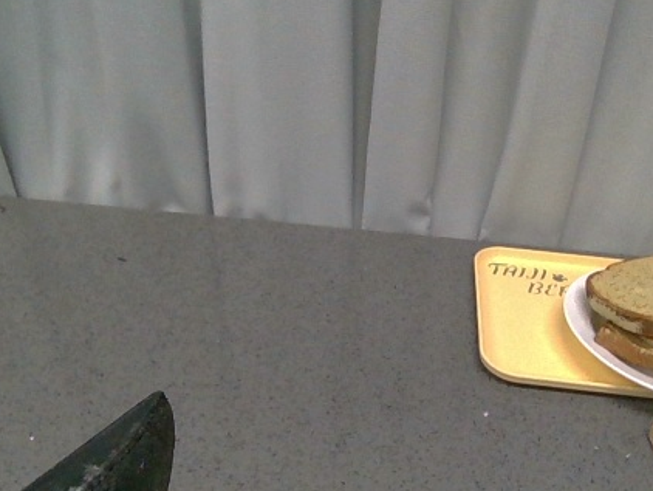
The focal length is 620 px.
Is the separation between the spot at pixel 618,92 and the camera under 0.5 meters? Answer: No
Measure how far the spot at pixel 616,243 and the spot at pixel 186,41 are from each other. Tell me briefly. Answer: Just about 0.540 meters.
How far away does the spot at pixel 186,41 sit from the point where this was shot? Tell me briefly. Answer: 0.701 meters from the camera.
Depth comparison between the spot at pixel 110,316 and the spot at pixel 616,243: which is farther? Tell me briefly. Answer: The spot at pixel 616,243, it's more distant.
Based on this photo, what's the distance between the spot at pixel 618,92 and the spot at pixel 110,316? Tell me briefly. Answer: Close to 0.554 meters.
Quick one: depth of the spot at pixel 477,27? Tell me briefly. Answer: 0.626 meters, roughly.
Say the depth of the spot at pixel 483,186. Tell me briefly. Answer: That's 0.705 meters.
